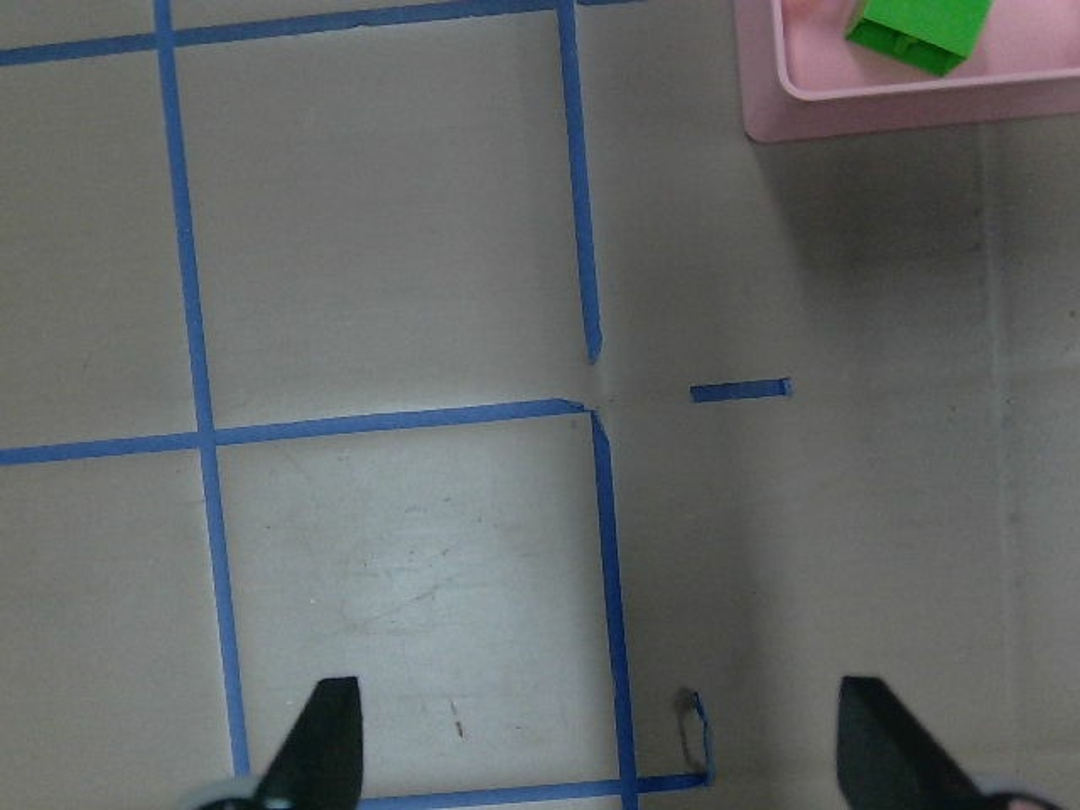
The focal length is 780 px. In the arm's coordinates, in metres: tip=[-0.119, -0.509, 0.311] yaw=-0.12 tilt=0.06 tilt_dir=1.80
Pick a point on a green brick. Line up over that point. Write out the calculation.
Green brick: pixel (932, 34)
Where the gripper would land: (576, 477)
Gap right in the image: about 0.197 m
Gap up in the image: about 0.247 m
Image right, in the arm's axes = (cos(yaw), sin(yaw)) = (cos(-0.12), sin(-0.12)) = (0.993, -0.120)
Image up, in the arm's axes = (-sin(yaw), cos(yaw)) = (0.120, 0.993)
Move = gap right * image right + gap up * image up = 0.197 * (0.993, -0.120) + 0.247 * (0.120, 0.993) = (0.225, 0.222) m
Target = tip + move = (-0.119, -0.509) + (0.225, 0.222) = (0.106, -0.287) m
Distance to move = sqrt(0.225^2 + 0.222^2) = 0.316 m
Lined up before moving (within 0.02 m)? 0.316 >= 0.02, so no
